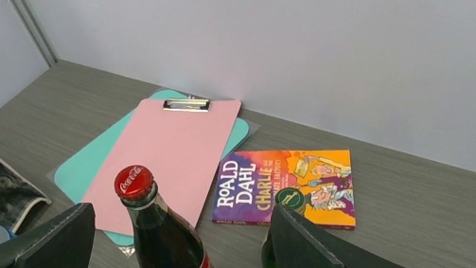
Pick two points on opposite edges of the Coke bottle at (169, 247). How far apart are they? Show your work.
Actual size ≈ 5.5 cm
Endpoints: (138, 262), (196, 234)
Size in pixels = √((196 - 138)² + (262 - 234)²) = 64 px
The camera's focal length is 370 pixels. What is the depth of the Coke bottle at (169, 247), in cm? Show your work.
Depth = focal length · actual size / size in pixels = 370 · 5.5 / 64 = 31.8 cm
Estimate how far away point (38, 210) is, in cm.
63.6
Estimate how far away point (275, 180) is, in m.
0.55
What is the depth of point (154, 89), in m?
0.79
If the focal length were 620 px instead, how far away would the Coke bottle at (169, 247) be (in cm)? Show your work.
Depth = focal length · actual size / size in pixels = 620 · 5.5 / 64 = 53.3 cm
